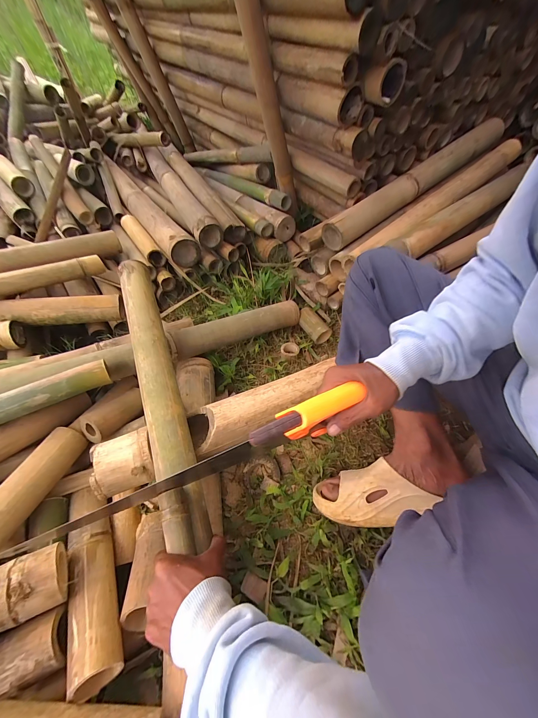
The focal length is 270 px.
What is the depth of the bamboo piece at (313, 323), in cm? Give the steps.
Endpoints: (300, 309), (327, 340)
Real size ≈ 11.4 cm
Size in the image = √((327 - 300)² + (340 - 309)²) = 41 px
Depth = focal length · real size / size in the image = 270 · 11.4 / 41 = 75.1 cm
